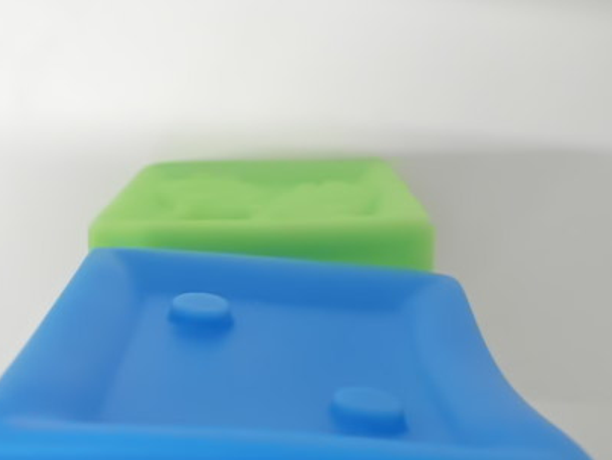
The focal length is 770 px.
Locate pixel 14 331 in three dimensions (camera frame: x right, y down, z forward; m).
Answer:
(-0.066, 0.023, 0.173)

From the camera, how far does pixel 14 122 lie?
162mm

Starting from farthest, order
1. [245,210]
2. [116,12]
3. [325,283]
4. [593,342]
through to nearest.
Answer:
1. [593,342]
2. [116,12]
3. [245,210]
4. [325,283]

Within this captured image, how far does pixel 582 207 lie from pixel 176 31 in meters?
0.094

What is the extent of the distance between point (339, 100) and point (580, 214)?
5.8 centimetres

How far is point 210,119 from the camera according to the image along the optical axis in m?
0.163

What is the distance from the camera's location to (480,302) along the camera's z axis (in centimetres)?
17.5

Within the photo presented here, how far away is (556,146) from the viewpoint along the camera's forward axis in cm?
16.6

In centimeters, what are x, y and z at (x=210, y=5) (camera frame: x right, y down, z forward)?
(-1.9, -4.5, 15.7)

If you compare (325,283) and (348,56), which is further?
(348,56)

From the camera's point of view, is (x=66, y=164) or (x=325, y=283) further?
(x=66, y=164)

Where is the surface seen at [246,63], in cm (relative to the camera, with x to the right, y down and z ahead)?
(-1.2, -3.4, 16.0)

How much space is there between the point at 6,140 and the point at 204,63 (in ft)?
0.148

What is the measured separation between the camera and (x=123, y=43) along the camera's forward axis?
158 millimetres

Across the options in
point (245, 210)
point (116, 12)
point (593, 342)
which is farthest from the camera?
point (593, 342)

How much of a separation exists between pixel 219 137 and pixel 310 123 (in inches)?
0.77

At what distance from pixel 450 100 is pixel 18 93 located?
0.295 ft

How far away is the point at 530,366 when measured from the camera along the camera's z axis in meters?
0.179

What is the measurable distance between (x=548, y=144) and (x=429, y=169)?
0.026 m

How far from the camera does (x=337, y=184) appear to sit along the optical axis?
0.486 feet

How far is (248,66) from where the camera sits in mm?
160

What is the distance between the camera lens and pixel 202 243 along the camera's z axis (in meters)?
0.118

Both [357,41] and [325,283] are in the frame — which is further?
[357,41]
